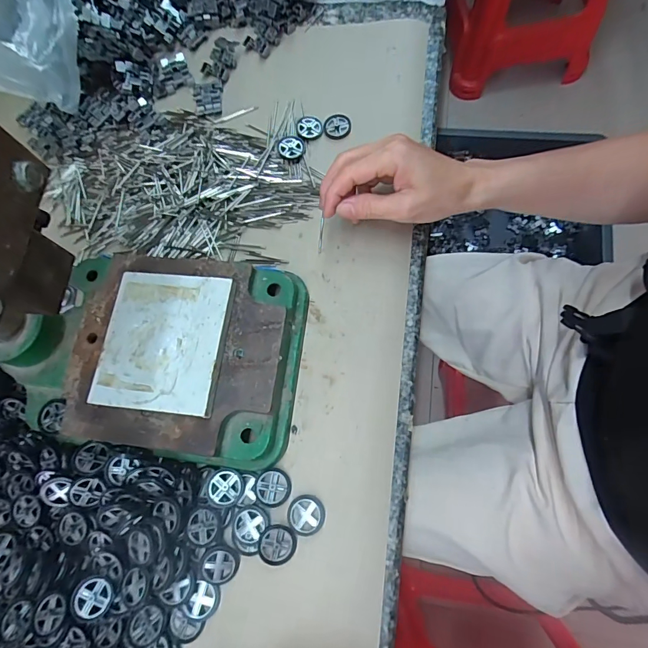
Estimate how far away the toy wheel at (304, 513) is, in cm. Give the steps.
Edges: (306, 494), (306, 536)
Actual span ~ 3.2 cm
Span in pixels = 536 - 494 = 42 px
Focal length ~ 400 px
Distance = focal length * actual span / span in pixels = 400 * 3.2 / 42 = 30.5 cm
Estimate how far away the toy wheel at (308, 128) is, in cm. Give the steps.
Edges: (296, 128), (323, 128)
Actual span ~ 2.8 cm
Span in pixels = 323 - 296 = 27 px
Distance = focal length * actual span / span in pixels = 400 * 2.8 / 27 = 41.5 cm
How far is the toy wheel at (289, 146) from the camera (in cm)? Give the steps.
Edges: (277, 148), (305, 148)
Actual span ~ 2.8 cm
Span in pixels = 305 - 277 = 28 px
Distance = focal length * actual span / span in pixels = 400 * 2.8 / 28 = 40.0 cm
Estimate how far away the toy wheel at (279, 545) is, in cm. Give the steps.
Edges: (276, 524), (276, 566)
Actual span ~ 3.1 cm
Span in pixels = 566 - 524 = 42 px
Distance = focal length * actual span / span in pixels = 400 * 3.1 / 42 = 29.5 cm
